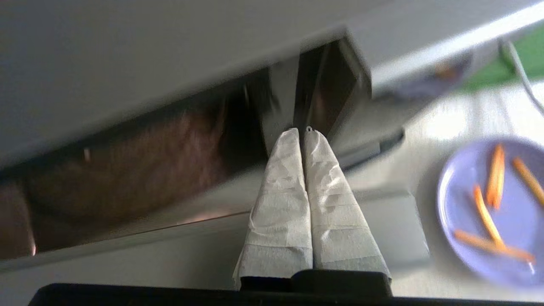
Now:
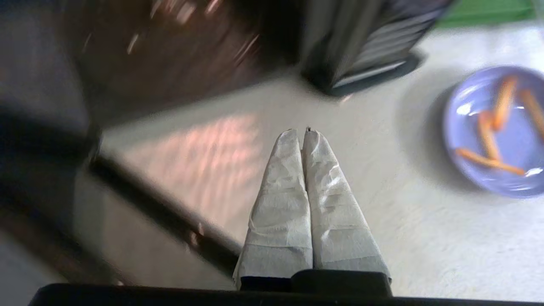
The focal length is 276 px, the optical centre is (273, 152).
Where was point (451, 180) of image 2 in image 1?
[452, 268]
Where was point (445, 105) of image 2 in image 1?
[435, 183]
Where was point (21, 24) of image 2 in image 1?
out of view
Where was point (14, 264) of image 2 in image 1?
out of view
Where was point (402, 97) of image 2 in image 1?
[388, 177]
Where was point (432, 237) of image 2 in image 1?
out of view
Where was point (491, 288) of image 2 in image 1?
out of view
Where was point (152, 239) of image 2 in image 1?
out of view
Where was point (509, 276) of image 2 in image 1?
out of view
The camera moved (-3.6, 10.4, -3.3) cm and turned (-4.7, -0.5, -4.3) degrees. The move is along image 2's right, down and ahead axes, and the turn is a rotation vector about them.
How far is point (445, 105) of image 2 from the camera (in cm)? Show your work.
Match in image 1: (435, 183)
Lens distortion: small
Corrected for the turn = (435, 183) rotated by (4.7, 0.5, 4.3) degrees = (435, 172)
Parallax in y = 172 - 105 = 67 px
Pixels from centre = 172 - 152 = 20 px
Depth = (focal length · move down - pixels from centre · move ahead) / parallax = (276 · 10.4 - 20 · (-3.3)) / 67 = (2870.4 - (-66)) / 67 = 2936.4 / 67 = 43.8 cm
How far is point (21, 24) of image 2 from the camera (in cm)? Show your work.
Match in image 1: out of view, so can't triangulate
Depth by eye ≈ 37.2 cm
